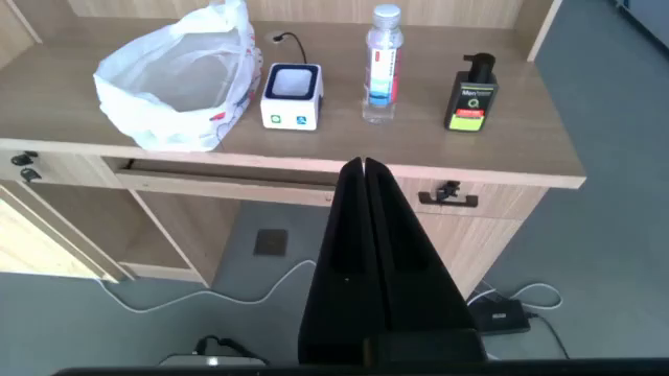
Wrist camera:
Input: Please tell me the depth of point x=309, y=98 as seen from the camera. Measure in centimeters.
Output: Roughly 50.1cm from the viewpoint.
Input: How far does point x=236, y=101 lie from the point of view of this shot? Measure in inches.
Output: The depth is 20.7in.
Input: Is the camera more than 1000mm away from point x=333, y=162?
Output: No.
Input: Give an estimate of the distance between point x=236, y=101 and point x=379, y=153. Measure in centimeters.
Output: ~23.4cm
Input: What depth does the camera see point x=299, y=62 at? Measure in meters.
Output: Around 0.628m.
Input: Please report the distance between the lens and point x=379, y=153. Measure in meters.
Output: Somewhere near 0.496m.
